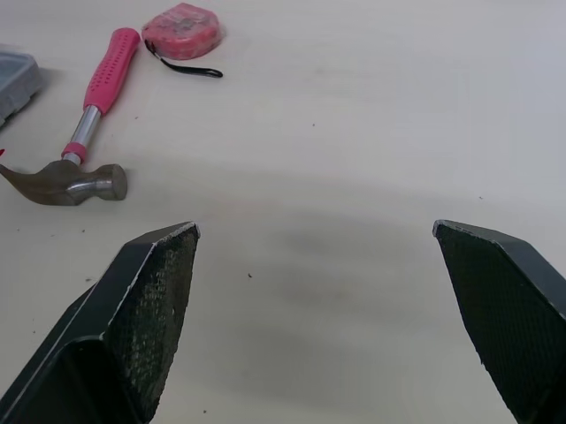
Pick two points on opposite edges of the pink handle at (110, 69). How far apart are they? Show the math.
Actual size ~ 1.9 cm
Endpoints: (99, 64), (124, 76)
Size in the image = sqrt((124 - 99)**2 + (76 - 64)**2) = 28 px
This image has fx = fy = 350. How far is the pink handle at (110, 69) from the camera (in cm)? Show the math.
Distance = focal length * actual size / size in the image = 350 * 1.9 / 28 = 23.8 cm
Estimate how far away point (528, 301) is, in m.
0.063
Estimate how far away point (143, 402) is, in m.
0.064
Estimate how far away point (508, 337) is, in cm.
6.9
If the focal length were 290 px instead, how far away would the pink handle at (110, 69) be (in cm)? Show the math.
Distance = focal length * actual size / size in the image = 290 * 1.9 / 28 = 19.7 cm
